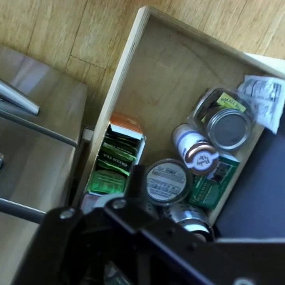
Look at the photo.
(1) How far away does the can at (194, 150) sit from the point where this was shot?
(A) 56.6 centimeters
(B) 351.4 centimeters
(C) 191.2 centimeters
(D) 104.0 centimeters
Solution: (A) 56.6 centimeters
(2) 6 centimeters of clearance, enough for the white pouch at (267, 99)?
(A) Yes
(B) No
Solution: (B) No
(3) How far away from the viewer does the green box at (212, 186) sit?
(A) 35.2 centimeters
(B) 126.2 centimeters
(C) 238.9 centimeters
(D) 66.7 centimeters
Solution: (D) 66.7 centimeters
